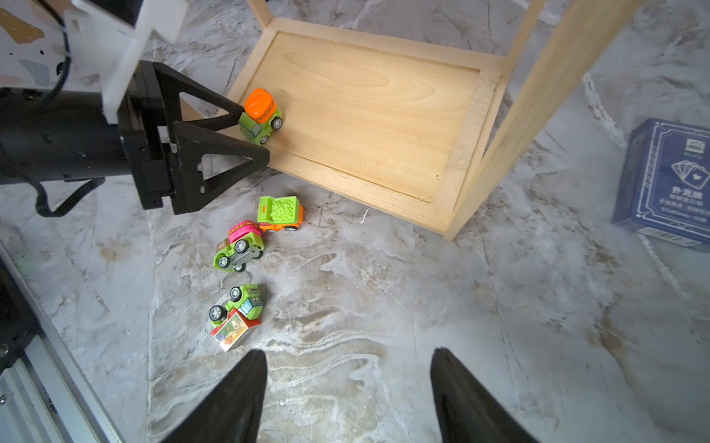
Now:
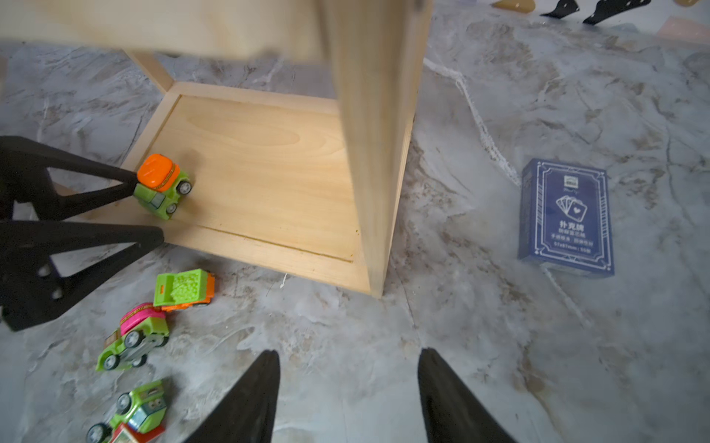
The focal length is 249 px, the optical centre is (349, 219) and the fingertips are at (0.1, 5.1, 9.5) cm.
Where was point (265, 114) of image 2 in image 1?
[356, 55]
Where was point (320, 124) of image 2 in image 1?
[411, 68]
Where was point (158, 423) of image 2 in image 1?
[258, 316]
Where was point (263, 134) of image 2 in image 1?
[353, 74]
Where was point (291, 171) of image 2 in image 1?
[378, 113]
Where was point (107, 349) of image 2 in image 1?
[220, 252]
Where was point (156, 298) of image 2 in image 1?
[260, 216]
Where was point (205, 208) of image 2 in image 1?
[296, 140]
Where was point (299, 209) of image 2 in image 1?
[385, 152]
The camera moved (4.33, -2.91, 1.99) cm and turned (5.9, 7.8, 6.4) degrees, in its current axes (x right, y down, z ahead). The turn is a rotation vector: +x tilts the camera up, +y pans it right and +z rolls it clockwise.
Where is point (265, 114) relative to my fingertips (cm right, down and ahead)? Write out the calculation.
Match in image 1: (356, 55)
Lens distortion: small
With the camera's turn undone = (356, 55) rotated by (-5.9, -7.8, -6.4) degrees = (307, 90)
Disparity in x = 307 − 265 = 42 px
Pixels from centre = 307 − 349 = -42 px
Depth = (focal length × move right − pixels from centre × move ahead) ÷ disparity = (249 × 4.33 − (-42) × 1.99) ÷ 42 = (1078.17 − (-83.58)) ÷ 42 = 1161.75 ÷ 42 = 27.7 cm
Right of the camera ≈ -9.3 cm
Down from the camera ≈ -10.9 cm
From the fingertips = (right, down, depth) − fingertips = (-9.3, -10.9, 27.7) − (0.1, 5.1, 9.5) = (-9.4, -16.0, 18.2) cm
Is that point where the fingertips would close? no
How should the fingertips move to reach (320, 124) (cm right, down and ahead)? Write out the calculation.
Match in image 1: (411, 68)
Lens distortion: small
With the camera's turn undone = (411, 68) rotated by (-5.9, -7.8, -6.4) degrees = (359, 100)
Disparity in x = 359 − 320 = 39 px
Pixels from centre = 359 − 349 = 10 px
Depth = (focal length × move right − pixels from centre × move ahead) ÷ disparity = (249 × 4.33 − 10 × 1.99) ÷ 39 = (1078.17 − 19.9) ÷ 39 = 1058.27 ÷ 39 = 27.1 cm
Right of the camera ≈ -3.2 cm
Down from the camera ≈ -9.7 cm
From the fingertips = (right, down, depth) − fingertips = (-3.2, -9.7, 27.1) − (0.1, 5.1, 9.5) = (-3.3, -14.8, 17.6) cm
Is that point where the fingertips would close? no
